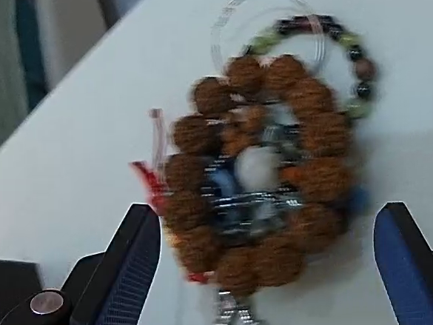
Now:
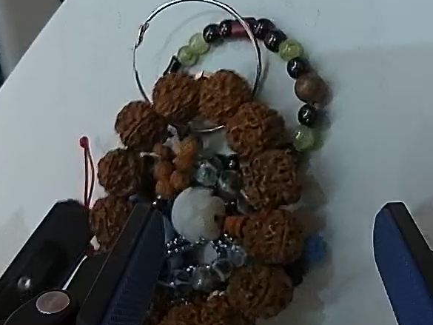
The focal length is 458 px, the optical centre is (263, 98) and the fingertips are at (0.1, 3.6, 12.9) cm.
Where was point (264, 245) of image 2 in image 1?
[320, 182]
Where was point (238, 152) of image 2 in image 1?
[299, 116]
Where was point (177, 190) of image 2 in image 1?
[242, 148]
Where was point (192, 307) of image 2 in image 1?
[247, 247]
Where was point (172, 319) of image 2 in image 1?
[229, 258]
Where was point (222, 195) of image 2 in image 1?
[284, 152]
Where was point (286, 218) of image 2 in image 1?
[339, 164]
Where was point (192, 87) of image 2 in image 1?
[258, 68]
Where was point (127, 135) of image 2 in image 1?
[201, 102]
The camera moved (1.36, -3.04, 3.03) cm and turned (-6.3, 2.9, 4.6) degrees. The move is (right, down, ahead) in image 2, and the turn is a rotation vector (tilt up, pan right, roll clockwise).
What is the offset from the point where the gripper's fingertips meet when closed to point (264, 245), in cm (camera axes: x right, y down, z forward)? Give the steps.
Same point in image 1: (320, 182)
Lens distortion: small
With the camera's turn undone = (320, 182) rotated by (6.3, -2.9, -4.6) degrees = (300, 127)
Disparity in y = 127 - 245 = -118 px
Pixels from centre = 127 - 98 = 29 px
Depth = (focal length · move down - pixels from centre · move ahead) / disparity = (458 · (-3.04) - 29 · 3.03) / (-118) = (-1392.32 - 87.87) / (-118) = -1480.19 / (-118) = 12.5 cm
Right of the camera ≈ 0.0 cm
Down from the camera ≈ 4.2 cm
Offset = (right, down, depth) - fingertips = (0.0, 4.2, 12.5) - (0.1, 3.6, 12.9) = (-0.1, 0.6, -0.4) cm
Would the fingertips close on that exact spot? yes
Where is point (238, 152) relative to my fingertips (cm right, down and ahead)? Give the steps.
Same point in image 1: (299, 116)
Lens distortion: small
With the camera's turn undone = (299, 116) rotated by (6.3, -2.9, -4.6) degrees = (275, 64)
Disparity in y = 64 - 152 = -88 px
Pixels from centre = 64 - 98 = -34 px
Depth = (focal length · move down - pixels from centre · move ahead) / disparity = (458 · (-3.04) - (-34) · 3.03) / (-88) = (-1392.32 - (-103.02)) / (-88) = -1289.3 / (-88) = 14.7 cm
Right of the camera = (x - centre x) · depth / focal length = (238 - 263) · 14.7 / 458 = -0.8 cm
Down from the camera = (y - centre y) · depth / focal length = (152 - 98) · 14.7 / 458 = 1.7 cm
Offset = (right, down, depth) - fingertips = (-0.8, 1.7, 14.7) - (0.1, 3.6, 12.9) = (-0.9, -1.9, 1.8) cm
Would the fingertips close on that exact spot? no
